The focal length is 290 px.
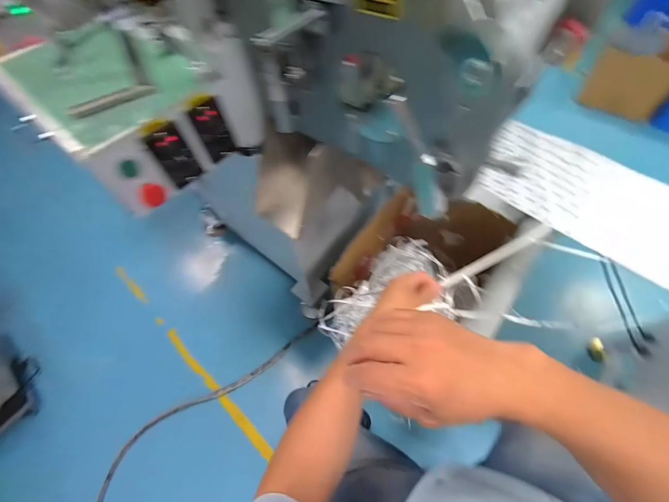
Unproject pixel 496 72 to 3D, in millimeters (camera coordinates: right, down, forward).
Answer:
(143, -157, 256)

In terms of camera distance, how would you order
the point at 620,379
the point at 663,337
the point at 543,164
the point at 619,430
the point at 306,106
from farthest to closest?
the point at 620,379, the point at 663,337, the point at 543,164, the point at 306,106, the point at 619,430

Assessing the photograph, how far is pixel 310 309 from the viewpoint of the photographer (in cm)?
127.1

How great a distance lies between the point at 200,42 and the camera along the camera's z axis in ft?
1.542

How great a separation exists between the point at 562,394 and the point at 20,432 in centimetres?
180.6

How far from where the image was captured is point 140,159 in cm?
44.5

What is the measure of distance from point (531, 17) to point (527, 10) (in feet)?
0.057

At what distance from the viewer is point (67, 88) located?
52.3 centimetres

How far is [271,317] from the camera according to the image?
63.83 inches

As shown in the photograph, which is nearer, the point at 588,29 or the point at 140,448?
the point at 588,29

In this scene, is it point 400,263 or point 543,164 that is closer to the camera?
point 543,164

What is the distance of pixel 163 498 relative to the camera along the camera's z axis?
97.8cm

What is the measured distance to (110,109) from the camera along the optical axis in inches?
16.65

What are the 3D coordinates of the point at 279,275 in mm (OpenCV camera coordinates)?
(-281, 122, 1471)

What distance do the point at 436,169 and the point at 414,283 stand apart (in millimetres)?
175

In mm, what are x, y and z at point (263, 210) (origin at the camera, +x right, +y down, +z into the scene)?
(-156, -87, 633)

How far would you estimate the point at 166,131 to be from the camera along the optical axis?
1.482ft

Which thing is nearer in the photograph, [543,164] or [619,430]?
[619,430]

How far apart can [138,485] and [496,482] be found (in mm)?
1116

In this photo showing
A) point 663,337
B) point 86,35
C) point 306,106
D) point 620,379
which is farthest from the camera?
point 620,379

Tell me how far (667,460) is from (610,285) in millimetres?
870

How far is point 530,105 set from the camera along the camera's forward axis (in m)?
1.871

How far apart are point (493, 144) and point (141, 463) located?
4.627 ft
